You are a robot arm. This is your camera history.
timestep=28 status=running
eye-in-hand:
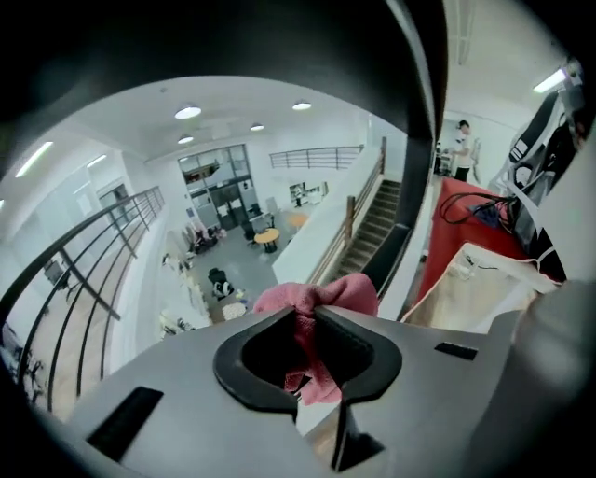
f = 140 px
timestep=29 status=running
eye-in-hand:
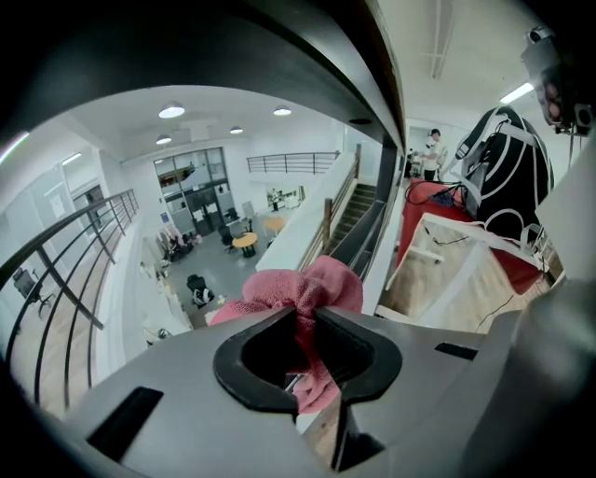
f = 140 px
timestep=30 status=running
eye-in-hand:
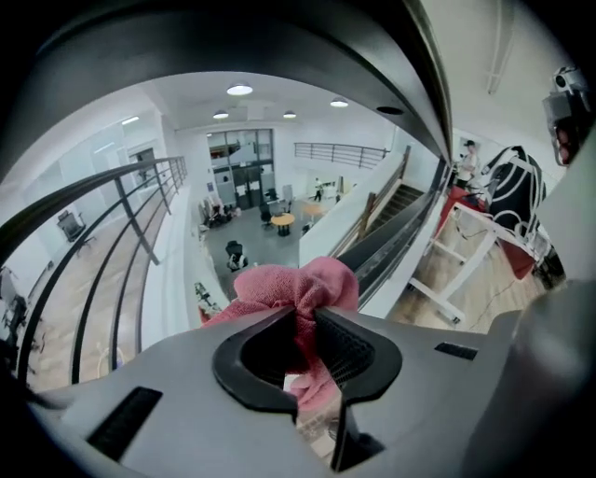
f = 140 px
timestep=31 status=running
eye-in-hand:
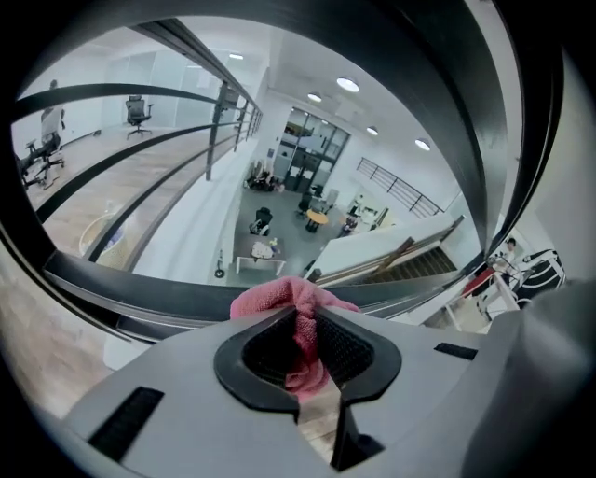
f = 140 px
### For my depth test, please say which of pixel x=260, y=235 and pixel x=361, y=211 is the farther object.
Pixel x=361, y=211 sits farther back.

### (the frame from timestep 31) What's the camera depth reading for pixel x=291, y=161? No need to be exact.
Looks like 7.5m.

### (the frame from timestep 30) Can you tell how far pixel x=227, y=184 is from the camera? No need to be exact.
Estimated at 7.0m.

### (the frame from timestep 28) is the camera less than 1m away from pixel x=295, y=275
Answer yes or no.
No.

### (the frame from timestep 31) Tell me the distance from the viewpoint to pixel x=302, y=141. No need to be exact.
Around 6.8m.

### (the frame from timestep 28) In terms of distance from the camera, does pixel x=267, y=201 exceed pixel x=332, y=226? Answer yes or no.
Yes.

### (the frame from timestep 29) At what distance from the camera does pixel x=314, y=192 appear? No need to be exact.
Maybe 2.9m.

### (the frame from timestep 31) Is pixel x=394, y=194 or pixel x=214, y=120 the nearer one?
Pixel x=214, y=120 is nearer.

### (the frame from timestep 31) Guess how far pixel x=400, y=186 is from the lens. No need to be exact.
The depth is 5.5m.

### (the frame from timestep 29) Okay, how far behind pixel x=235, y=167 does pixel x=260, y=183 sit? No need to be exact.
It's 1.7m farther away.

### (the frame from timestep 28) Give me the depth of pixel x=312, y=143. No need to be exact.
5.5m from the camera.

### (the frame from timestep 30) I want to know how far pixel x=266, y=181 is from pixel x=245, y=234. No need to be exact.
It comes to 4.0m.

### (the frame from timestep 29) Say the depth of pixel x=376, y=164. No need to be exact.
Close to 5.2m.

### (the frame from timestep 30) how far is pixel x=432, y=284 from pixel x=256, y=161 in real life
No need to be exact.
About 8.9m.

